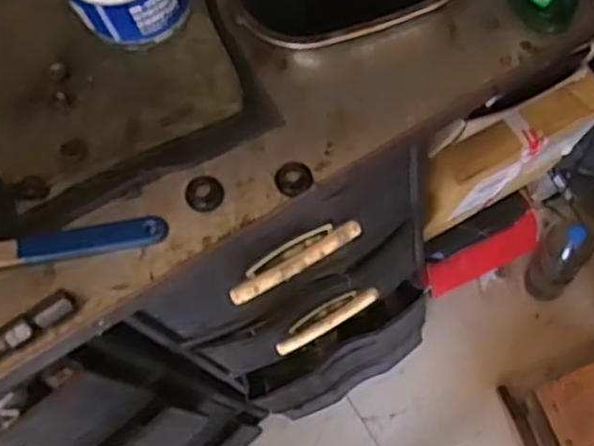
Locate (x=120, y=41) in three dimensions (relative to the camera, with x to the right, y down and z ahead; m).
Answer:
(-0.146, -0.154, 0.685)

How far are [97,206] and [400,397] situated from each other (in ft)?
2.87

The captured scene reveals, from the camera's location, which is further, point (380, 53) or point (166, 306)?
point (166, 306)

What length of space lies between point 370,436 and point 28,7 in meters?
0.94

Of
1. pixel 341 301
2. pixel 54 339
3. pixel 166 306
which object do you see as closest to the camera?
pixel 54 339

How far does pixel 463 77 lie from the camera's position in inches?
25.02

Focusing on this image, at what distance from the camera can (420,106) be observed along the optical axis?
0.63m

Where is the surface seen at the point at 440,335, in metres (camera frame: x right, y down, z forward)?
(0.284, 0.222, 1.382)

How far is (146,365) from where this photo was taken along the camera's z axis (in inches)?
31.52

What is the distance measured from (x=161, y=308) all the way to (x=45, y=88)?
0.22 metres

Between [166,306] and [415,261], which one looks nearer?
[166,306]

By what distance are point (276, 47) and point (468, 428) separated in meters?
0.92

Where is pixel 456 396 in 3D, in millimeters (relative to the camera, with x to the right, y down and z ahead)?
(310, 336, 1343)

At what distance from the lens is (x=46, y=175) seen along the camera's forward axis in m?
0.65

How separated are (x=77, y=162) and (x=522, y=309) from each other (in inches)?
38.09

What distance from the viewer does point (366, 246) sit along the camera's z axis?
32.61 inches

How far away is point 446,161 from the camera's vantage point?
3.041 ft

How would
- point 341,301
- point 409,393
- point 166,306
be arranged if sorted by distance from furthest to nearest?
point 409,393 → point 341,301 → point 166,306

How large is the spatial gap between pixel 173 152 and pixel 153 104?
4.7 centimetres

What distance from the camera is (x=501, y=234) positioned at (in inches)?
49.66

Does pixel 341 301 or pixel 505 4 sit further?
pixel 341 301

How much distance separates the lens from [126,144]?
650 mm

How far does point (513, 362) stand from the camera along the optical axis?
4.398 feet
